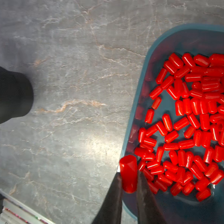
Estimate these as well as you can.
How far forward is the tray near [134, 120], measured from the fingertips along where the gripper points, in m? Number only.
0.08
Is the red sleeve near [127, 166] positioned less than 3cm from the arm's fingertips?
Yes
